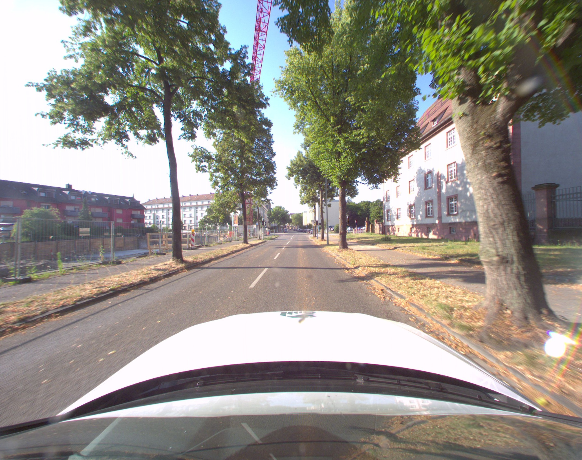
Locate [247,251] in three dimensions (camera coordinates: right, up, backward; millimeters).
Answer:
(-3762, -1754, -17107)

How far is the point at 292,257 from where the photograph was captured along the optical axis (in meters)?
12.5

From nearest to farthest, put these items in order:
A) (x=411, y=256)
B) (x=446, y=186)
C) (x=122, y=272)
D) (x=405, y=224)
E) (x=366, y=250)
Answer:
(x=122, y=272)
(x=411, y=256)
(x=366, y=250)
(x=446, y=186)
(x=405, y=224)

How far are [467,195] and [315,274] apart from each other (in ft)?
64.5

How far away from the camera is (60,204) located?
5374 cm

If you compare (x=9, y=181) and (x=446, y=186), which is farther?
(x=9, y=181)

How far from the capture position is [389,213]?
36.8 meters

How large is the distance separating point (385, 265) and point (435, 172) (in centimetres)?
2080

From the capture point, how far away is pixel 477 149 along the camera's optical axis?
3273mm

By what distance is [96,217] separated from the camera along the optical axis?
202ft

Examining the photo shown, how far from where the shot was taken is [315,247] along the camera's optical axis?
1952cm

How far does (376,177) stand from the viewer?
17.1m

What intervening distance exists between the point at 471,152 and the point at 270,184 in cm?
2012

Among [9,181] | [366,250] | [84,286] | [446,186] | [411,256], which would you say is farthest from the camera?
[9,181]

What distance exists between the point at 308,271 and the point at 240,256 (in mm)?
6607

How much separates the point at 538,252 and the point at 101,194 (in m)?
91.6

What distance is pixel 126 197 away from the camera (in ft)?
245

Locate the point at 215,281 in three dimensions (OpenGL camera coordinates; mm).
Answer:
(-2410, -1597, -6623)

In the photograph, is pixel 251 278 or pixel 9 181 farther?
pixel 9 181

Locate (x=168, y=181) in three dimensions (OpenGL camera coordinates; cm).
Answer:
(-550, 201, -945)

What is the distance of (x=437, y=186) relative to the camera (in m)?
23.6

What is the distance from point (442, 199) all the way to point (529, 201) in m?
7.70
